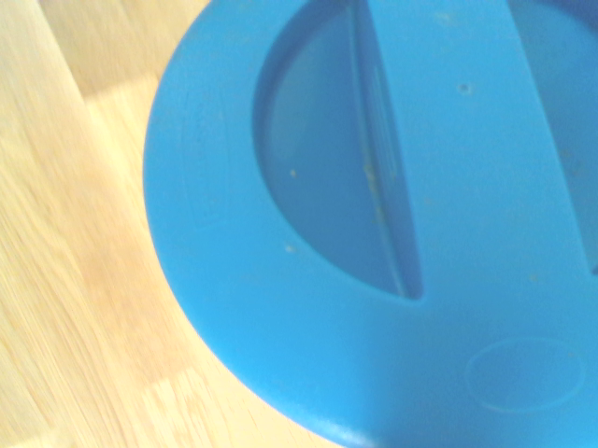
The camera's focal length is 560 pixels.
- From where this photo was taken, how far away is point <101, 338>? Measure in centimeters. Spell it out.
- thirty-nine centimetres
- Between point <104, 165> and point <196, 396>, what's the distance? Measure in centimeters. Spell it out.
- seventeen centimetres
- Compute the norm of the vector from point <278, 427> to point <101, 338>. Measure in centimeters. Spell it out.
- fourteen centimetres
